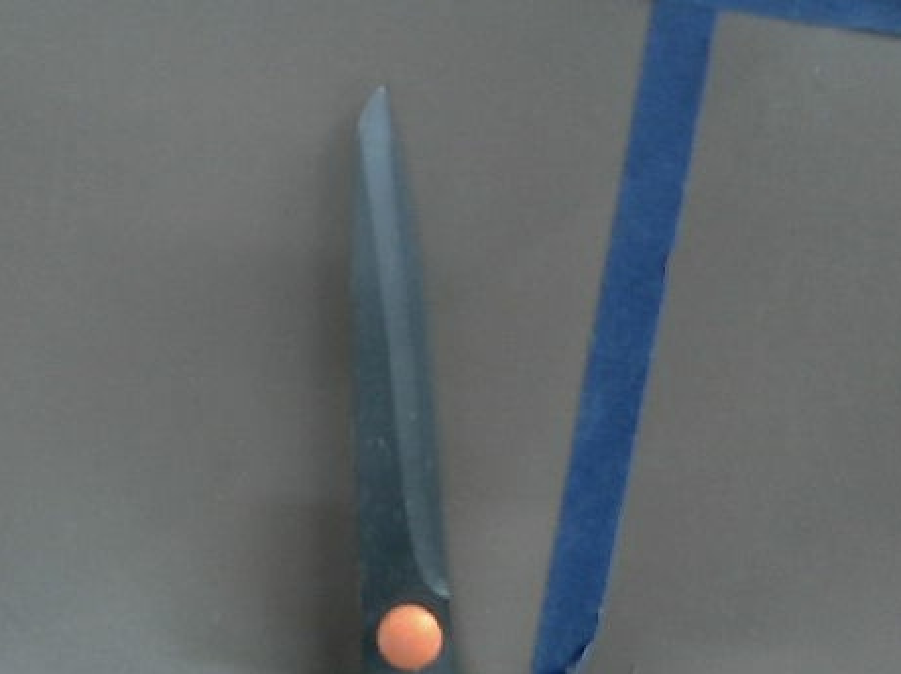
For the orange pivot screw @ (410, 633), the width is 1.0 centimeters.
